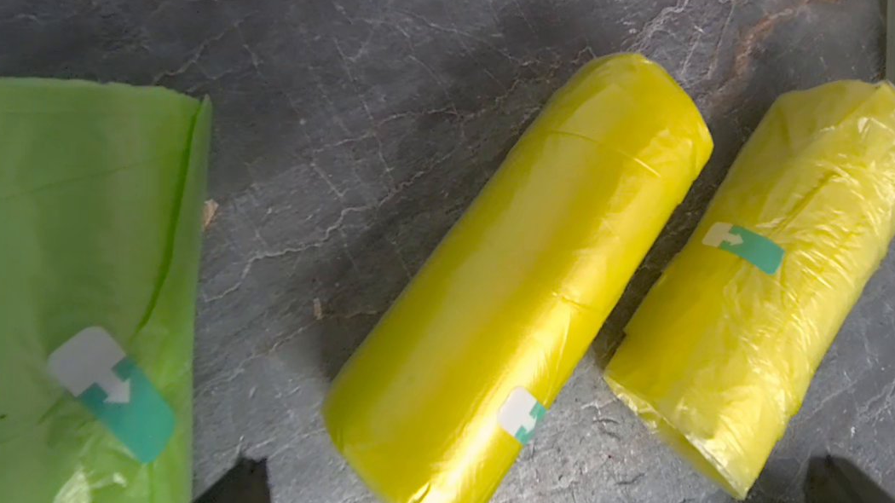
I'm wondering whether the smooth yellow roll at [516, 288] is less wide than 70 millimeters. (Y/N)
Y
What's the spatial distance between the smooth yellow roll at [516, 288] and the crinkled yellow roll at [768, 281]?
85 millimeters
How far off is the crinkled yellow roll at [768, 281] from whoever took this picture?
182 millimeters
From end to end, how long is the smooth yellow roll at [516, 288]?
128 millimeters
